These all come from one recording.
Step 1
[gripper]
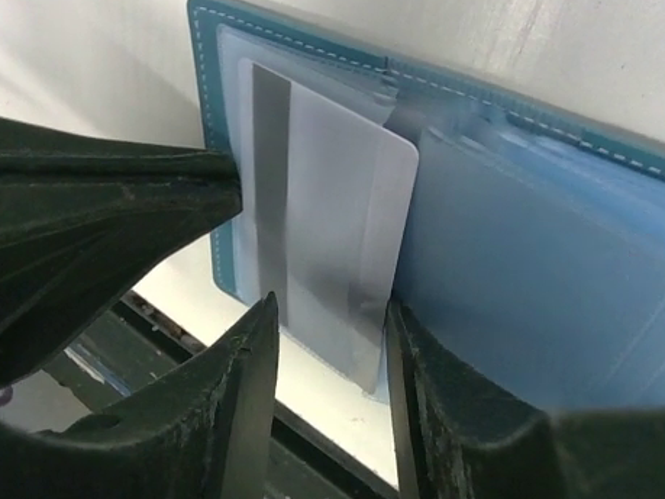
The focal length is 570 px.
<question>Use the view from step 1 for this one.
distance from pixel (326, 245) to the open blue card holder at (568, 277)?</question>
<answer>around 65 mm</answer>
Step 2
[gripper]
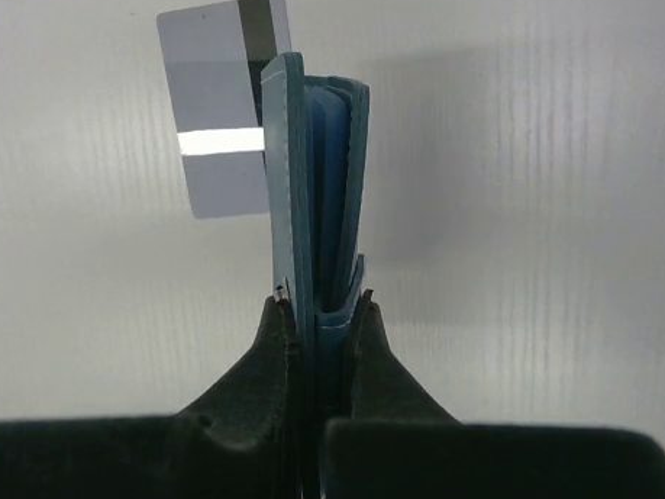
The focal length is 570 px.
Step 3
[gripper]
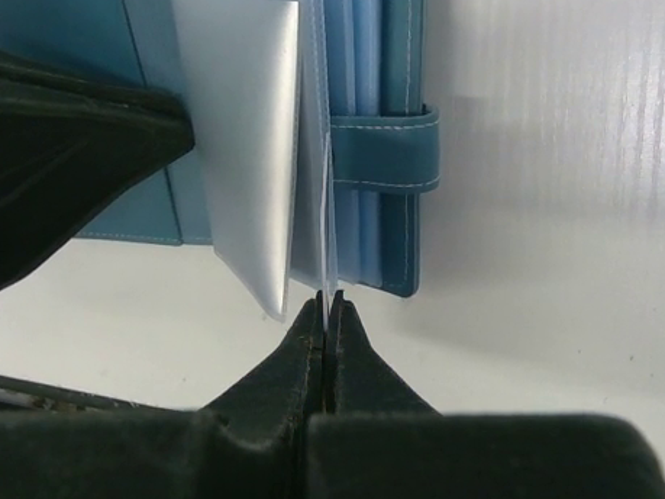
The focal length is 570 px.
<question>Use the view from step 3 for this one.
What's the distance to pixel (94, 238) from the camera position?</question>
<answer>around 238 mm</answer>
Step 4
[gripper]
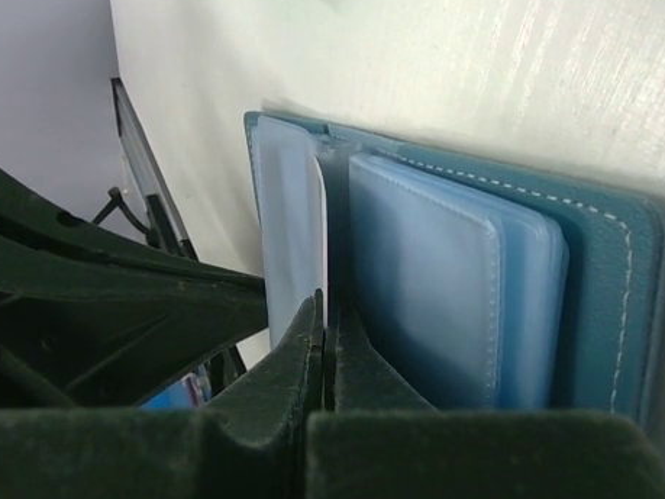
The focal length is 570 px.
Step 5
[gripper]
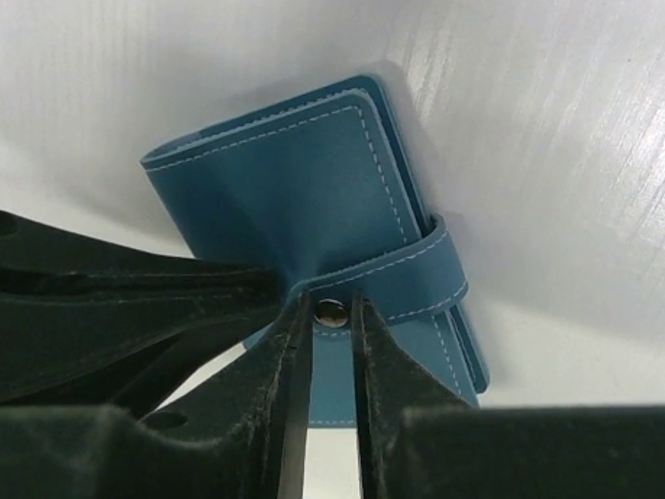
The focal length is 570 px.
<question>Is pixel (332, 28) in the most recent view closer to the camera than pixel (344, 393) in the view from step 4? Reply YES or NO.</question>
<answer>NO</answer>
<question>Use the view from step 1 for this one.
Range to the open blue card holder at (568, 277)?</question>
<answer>around 124 mm</answer>
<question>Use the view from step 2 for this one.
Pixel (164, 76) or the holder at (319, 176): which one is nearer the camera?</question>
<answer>the holder at (319, 176)</answer>
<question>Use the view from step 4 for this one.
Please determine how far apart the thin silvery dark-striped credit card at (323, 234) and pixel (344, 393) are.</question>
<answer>around 57 mm</answer>
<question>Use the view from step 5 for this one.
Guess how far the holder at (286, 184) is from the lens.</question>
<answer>around 152 mm</answer>
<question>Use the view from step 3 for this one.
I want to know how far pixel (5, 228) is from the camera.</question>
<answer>around 172 mm</answer>
